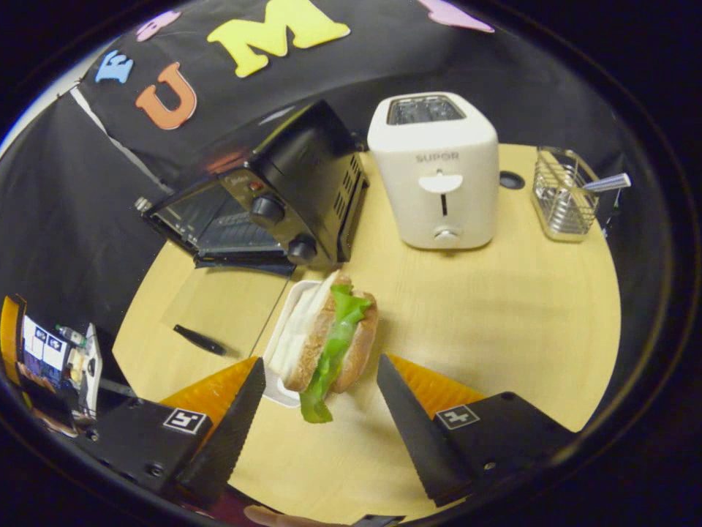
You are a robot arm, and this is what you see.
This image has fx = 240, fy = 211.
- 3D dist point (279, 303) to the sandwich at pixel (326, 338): 0.182 metres
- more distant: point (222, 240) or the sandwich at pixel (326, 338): point (222, 240)
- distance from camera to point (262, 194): 0.195 metres
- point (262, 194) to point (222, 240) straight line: 0.283 metres
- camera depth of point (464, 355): 0.209 metres
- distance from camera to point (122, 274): 0.818 metres
